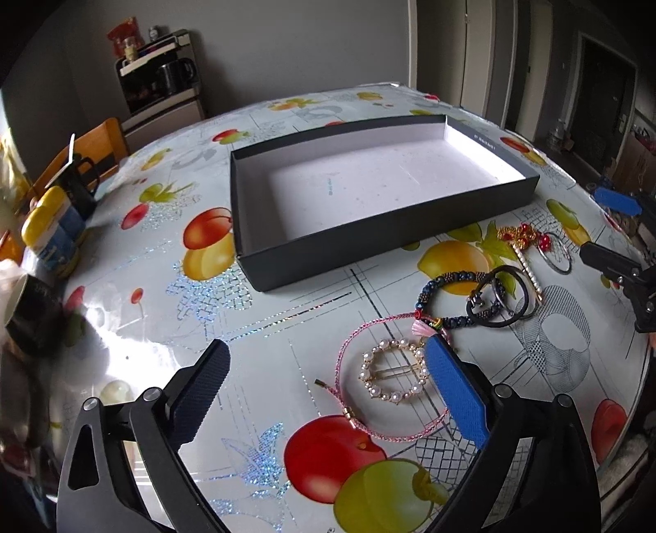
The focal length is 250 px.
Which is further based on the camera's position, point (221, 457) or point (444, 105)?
point (444, 105)

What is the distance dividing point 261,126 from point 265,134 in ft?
0.175

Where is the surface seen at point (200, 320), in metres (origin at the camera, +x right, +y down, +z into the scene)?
(-0.093, 0.035, 0.165)

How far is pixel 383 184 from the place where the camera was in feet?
0.776

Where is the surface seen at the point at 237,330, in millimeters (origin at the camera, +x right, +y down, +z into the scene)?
(-61, 39, 158)

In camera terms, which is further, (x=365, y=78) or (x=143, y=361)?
(x=365, y=78)

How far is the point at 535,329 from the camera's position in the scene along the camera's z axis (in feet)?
0.437

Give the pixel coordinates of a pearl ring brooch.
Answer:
[392, 374]

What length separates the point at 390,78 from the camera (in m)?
1.242

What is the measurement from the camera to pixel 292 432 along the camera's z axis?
0.117 metres

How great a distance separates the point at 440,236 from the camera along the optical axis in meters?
0.193

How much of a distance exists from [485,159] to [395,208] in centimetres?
16.5

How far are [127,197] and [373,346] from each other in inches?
16.91

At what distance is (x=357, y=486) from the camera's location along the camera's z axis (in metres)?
0.094

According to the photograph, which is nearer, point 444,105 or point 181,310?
point 181,310

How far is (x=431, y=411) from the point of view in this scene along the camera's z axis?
0.116 meters

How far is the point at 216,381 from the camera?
9.5 cm

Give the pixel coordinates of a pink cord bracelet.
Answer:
(357, 349)

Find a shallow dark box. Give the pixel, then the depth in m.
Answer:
(410, 230), 0.176 m

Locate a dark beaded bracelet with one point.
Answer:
(447, 281)

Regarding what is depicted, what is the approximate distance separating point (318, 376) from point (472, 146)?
31.8cm
